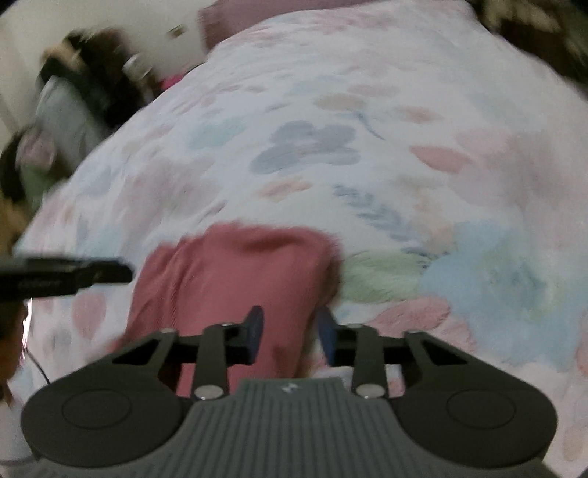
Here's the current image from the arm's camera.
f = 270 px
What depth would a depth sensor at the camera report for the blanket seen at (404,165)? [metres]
0.317
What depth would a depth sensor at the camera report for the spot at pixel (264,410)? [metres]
0.051
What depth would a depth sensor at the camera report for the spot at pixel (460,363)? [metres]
0.065
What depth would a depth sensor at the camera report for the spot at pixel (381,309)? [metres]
0.212
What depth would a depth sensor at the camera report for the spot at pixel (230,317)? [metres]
0.199
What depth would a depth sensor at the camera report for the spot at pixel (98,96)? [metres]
1.630
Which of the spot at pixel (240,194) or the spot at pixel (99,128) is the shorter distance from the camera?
spot at pixel (240,194)
